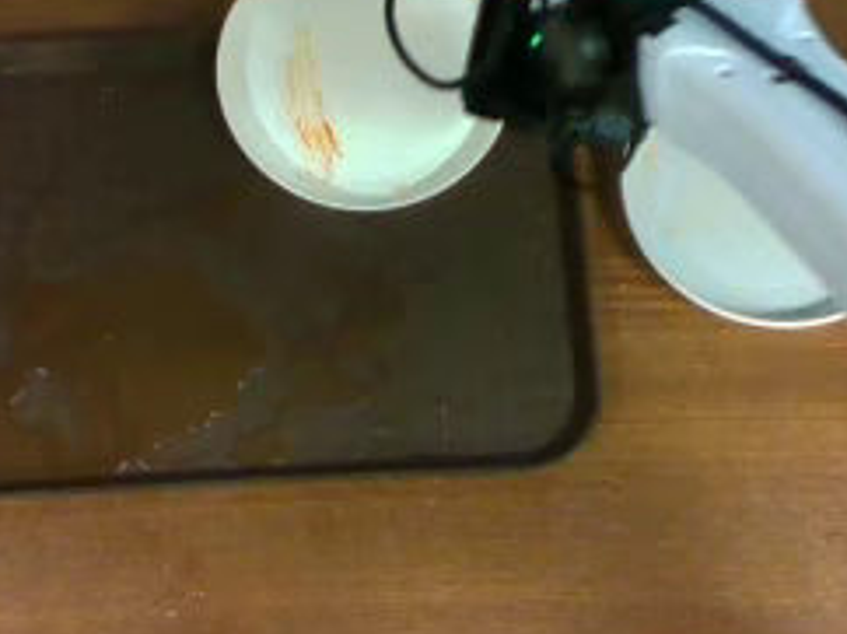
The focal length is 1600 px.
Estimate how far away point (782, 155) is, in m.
0.581
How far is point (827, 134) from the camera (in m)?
0.571
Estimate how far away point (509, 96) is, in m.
0.825
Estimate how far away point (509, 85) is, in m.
0.826
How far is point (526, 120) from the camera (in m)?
0.836
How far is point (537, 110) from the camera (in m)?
0.828
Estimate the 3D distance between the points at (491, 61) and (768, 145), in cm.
25.8
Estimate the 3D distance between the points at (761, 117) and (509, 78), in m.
0.251
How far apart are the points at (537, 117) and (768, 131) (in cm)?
25.1
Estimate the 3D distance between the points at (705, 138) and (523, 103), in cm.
20.1
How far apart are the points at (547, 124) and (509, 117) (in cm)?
2.1
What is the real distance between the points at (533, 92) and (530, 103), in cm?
1.0
